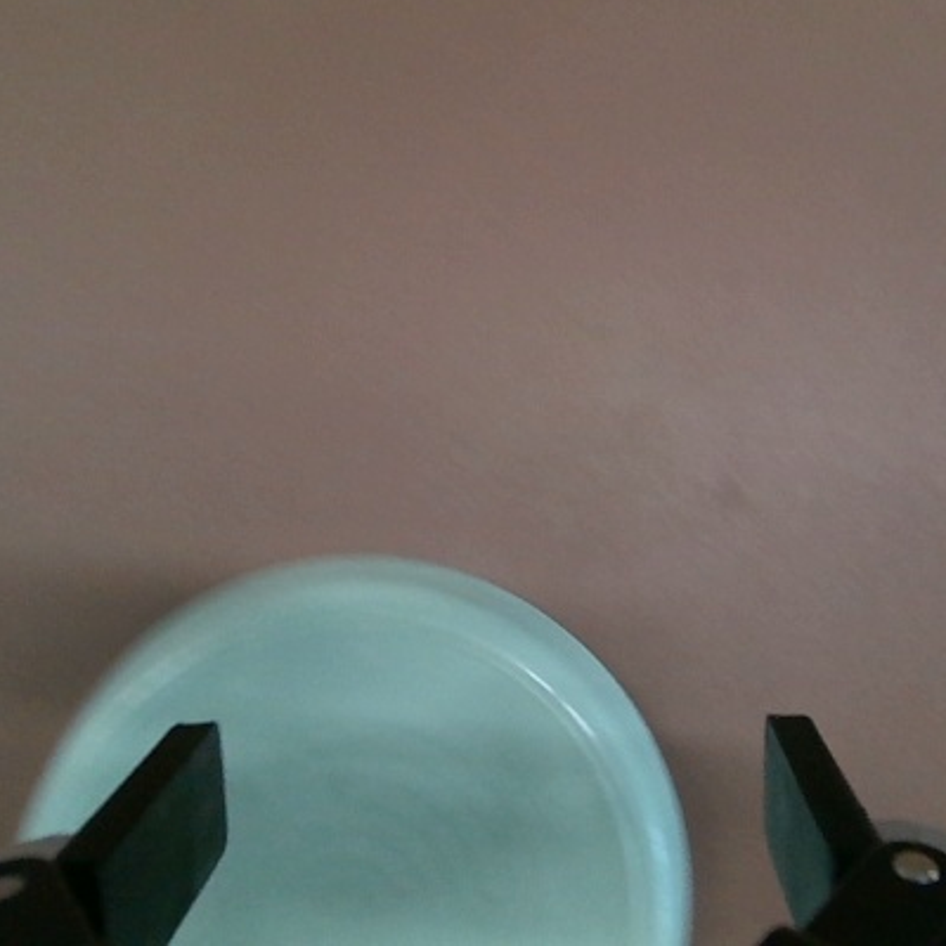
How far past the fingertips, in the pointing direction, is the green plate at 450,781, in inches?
Looks like 3.3 inches.
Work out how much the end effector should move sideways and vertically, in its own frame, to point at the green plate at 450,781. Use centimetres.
You'd move 1.9 centimetres to the left and 5.4 centimetres down.
